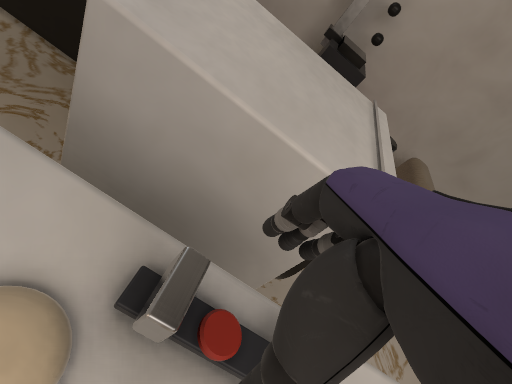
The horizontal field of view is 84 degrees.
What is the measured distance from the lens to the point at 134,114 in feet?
2.042

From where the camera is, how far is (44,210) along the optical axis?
0.635 ft

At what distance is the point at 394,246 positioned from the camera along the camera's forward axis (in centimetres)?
6.9

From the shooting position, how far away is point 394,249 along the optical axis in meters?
0.069

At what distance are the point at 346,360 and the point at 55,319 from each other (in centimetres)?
15.3

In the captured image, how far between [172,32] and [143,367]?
0.555 m

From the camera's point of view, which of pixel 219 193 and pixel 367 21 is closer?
pixel 219 193

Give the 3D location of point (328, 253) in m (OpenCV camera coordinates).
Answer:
(0.022, 0.018, 0.086)

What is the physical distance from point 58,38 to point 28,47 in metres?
0.139

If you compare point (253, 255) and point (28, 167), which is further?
point (253, 255)

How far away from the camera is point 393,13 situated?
1869mm

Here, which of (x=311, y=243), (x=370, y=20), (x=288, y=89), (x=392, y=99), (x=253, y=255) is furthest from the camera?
(x=392, y=99)

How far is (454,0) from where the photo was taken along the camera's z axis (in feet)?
6.225

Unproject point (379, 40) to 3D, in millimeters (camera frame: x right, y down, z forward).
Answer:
(839, -1029, 1936)

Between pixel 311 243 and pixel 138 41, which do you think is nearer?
pixel 311 243

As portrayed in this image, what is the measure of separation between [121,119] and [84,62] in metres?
0.126

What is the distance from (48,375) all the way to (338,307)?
0.499 ft

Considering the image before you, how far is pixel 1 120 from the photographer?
1.099 meters

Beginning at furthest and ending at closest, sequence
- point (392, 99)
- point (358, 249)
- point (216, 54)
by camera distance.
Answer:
1. point (392, 99)
2. point (216, 54)
3. point (358, 249)

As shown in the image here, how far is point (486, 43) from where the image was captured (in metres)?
1.989

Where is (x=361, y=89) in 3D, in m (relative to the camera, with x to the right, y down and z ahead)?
(0.887, -0.862, 2.396)

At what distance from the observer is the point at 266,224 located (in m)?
0.197

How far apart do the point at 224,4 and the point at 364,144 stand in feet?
1.767
